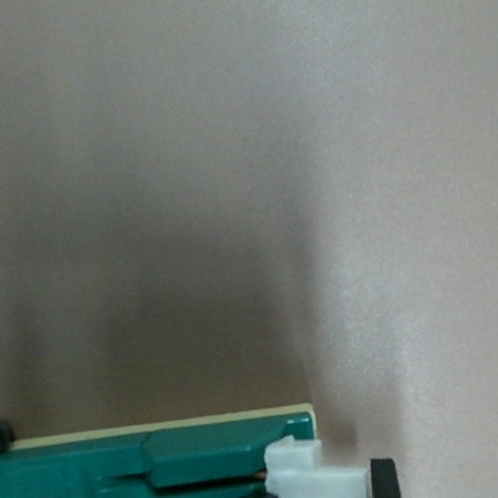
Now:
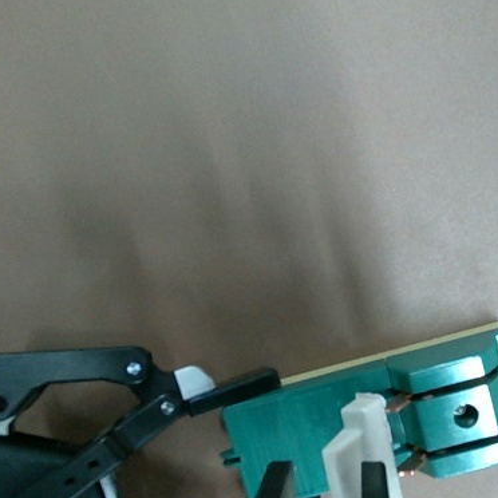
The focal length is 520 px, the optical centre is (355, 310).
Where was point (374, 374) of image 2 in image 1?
[121, 452]
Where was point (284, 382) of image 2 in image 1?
[16, 445]
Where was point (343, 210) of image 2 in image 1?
[141, 244]
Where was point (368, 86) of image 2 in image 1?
[196, 108]
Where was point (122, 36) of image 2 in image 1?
out of view
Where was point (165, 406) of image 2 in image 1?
out of view
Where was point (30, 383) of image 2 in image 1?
out of view
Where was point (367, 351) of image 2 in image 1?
[142, 418]
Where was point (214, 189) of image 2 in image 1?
out of view
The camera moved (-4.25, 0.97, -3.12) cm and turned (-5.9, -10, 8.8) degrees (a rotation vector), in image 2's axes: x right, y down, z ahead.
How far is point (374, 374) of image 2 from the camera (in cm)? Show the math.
Match in image 1: (121, 452)
Lens distortion: small
With the camera's turn undone = (121, 452) rotated by (5.9, 10, -8.8) degrees = (245, 414)
Parallax in x = 245 - 374 = -129 px
Pixels from centre = 245 - 355 = -110 px
Depth = (focal length * move right - pixels from centre * move ahead) / parallax = (520 * (-4.25) - (-110) * (-3.12)) / (-129) = (-2210 - 343.2) / (-129) = -2553.2 / (-129) = 19.8 cm
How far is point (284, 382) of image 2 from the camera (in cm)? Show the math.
Match in image 1: (16, 445)
Lens distortion: small
With the camera's turn undone = (16, 445) rotated by (5.9, 10, -8.8) degrees = (156, 418)
Parallax in x = 156 - 284 = -128 px
Pixels from centre = 156 - 355 = -199 px
Depth = (focal length * move right - pixels from centre * move ahead) / parallax = (520 * (-4.25) - (-199) * (-3.12)) / (-128) = (-2210 - 620.88) / (-128) = -2830.88 / (-128) = 22.1 cm
